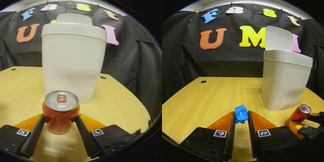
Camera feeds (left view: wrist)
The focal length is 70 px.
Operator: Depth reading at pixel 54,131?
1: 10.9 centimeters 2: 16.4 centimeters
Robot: 1
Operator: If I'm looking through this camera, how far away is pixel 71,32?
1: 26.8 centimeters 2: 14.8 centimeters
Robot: 2
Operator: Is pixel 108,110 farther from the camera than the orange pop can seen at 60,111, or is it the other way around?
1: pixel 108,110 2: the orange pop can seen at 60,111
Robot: 1
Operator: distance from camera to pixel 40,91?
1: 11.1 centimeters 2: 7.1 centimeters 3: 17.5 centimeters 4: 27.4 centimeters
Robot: 4
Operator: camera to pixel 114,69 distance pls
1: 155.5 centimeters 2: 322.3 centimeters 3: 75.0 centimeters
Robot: 3
